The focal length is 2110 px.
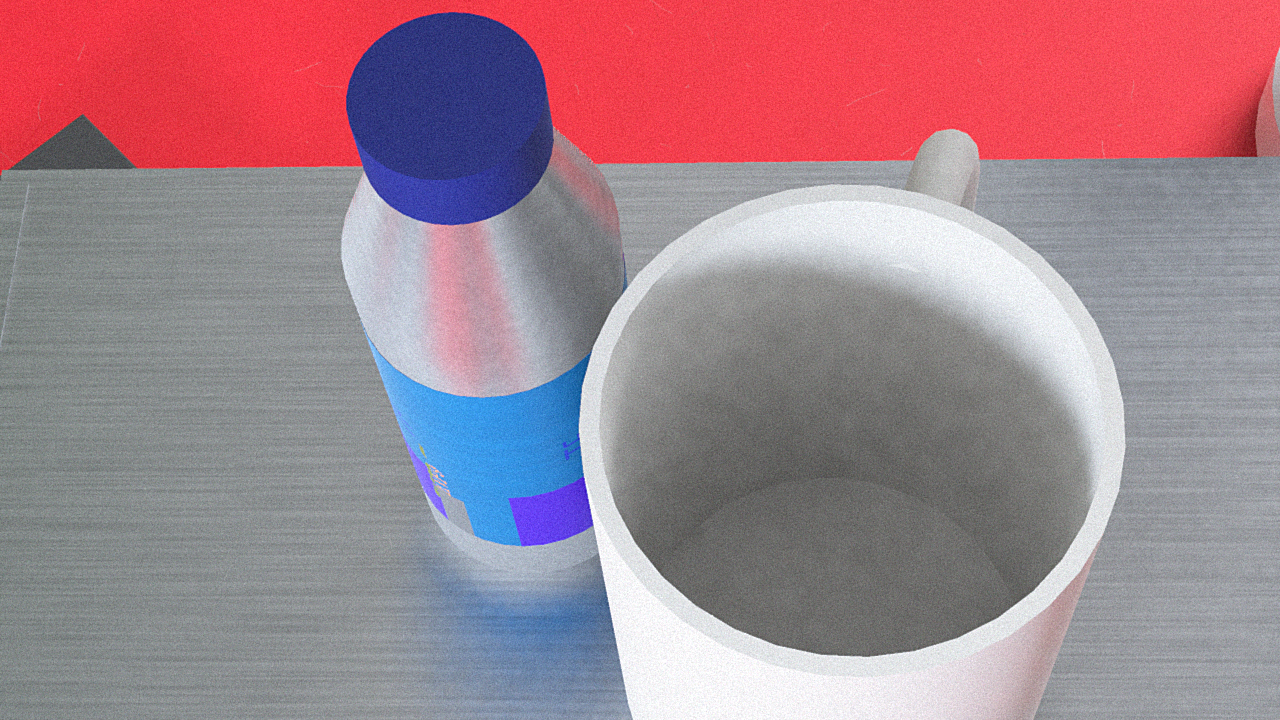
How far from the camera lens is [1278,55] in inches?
27.45

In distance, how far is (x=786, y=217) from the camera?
1.095 feet

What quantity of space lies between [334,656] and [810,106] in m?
0.368

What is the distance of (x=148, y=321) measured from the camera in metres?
0.457

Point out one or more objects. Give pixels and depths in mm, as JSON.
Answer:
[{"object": "mug", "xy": [849, 458], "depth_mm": 418}]

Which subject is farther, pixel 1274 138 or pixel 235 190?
pixel 1274 138

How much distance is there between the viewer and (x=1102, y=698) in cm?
40.8

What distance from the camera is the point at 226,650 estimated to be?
0.422 metres

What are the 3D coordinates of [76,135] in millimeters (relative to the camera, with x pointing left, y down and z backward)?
(183, -73, -686)

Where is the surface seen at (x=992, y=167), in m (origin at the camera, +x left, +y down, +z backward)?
(-0.078, -0.042, -0.463)

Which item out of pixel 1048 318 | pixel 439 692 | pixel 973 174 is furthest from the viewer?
pixel 439 692

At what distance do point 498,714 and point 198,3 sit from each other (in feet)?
1.412

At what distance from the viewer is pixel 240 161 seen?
0.738 m

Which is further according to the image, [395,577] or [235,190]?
[235,190]

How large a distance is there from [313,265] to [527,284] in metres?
0.139

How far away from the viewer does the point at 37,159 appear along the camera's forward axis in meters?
0.682

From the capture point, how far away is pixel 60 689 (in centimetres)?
42.0

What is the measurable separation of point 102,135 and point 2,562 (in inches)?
11.02
